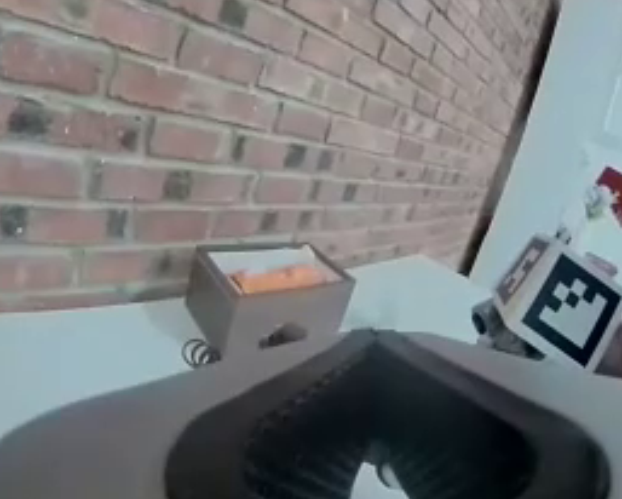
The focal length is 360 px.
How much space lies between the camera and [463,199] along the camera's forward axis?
4.135 feet

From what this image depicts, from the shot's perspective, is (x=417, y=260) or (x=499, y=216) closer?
(x=417, y=260)

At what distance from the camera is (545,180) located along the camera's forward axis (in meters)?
1.254

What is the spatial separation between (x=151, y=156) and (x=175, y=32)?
0.153m

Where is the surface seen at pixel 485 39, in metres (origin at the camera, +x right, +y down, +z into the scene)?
(0.503, -0.594, 0.859)

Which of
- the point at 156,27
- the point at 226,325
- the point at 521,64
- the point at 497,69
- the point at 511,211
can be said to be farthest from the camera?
the point at 511,211

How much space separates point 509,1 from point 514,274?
1.107 meters

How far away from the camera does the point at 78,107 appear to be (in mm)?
348

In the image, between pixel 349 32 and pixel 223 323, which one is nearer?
pixel 223 323

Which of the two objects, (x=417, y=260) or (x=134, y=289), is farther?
(x=417, y=260)

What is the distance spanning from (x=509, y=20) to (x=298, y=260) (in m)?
1.060

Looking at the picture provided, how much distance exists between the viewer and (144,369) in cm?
41.6

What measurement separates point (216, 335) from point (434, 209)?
0.840 meters

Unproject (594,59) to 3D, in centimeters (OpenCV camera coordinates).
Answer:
(110.6, -69.3, 102.9)

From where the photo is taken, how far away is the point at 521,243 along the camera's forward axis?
1.360 m

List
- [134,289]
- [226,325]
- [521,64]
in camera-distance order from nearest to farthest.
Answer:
[226,325] → [134,289] → [521,64]

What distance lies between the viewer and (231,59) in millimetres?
431

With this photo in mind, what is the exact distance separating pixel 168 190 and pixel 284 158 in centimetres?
19.4

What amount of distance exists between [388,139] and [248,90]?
0.383 metres

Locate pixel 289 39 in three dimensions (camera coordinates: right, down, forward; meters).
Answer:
(-0.039, -0.298, 0.471)

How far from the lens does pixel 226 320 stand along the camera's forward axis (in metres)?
0.452

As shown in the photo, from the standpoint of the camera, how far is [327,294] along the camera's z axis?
0.534 m

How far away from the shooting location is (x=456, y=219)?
4.220 ft
